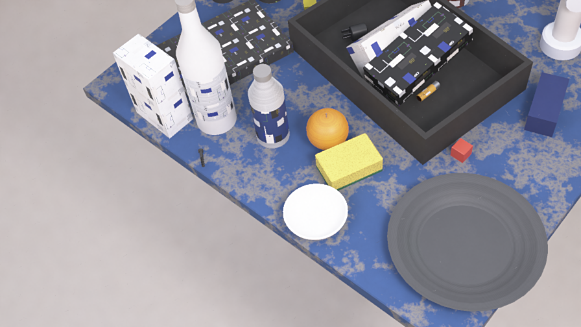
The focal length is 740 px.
Checking the block at pixel (546,104) against the surface at (493,307), the one with less depth is the surface at (493,307).
Checking the surface at (574,214) against the sponge at pixel (349,162), the one with less depth is the sponge at pixel (349,162).
Relative to the camera, the surface at (450,178) sits at a depth of 1.2 meters.
Measured from the camera, the cube at pixel (461,150) is 1.3 meters away.
